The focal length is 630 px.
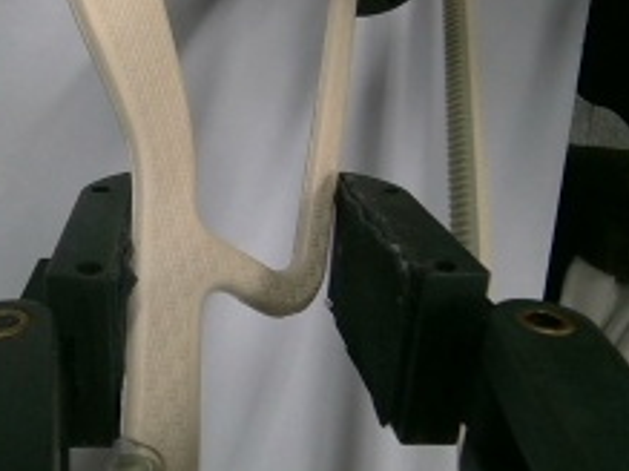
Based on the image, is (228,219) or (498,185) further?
(498,185)

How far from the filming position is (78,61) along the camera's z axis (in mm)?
146

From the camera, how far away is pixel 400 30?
221 mm

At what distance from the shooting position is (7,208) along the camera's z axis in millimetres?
123

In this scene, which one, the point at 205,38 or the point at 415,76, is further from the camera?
the point at 415,76

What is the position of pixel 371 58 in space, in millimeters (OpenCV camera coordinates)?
(18, -57, 208)

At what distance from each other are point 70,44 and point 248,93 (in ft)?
0.164

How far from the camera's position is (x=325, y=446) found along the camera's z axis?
0.486 ft

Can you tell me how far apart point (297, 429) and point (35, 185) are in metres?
0.081

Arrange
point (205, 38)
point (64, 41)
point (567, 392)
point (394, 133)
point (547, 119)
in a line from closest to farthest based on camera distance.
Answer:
point (567, 392)
point (64, 41)
point (205, 38)
point (394, 133)
point (547, 119)

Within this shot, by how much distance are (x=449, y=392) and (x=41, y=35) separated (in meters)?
0.122

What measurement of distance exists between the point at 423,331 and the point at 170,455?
0.115ft

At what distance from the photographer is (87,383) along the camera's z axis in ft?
0.244

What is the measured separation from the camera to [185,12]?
17.0cm

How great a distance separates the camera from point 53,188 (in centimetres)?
13.1

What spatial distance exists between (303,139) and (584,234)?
199mm

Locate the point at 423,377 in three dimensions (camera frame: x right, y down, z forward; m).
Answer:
(0.014, 0.018, 0.084)

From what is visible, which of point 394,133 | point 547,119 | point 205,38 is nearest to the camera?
point 205,38

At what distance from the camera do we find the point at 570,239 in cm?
33.2

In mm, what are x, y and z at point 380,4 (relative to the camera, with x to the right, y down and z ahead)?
(13, -49, 136)

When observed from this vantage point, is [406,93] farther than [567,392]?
Yes

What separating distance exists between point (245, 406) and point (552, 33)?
0.216m

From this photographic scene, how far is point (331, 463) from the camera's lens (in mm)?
147
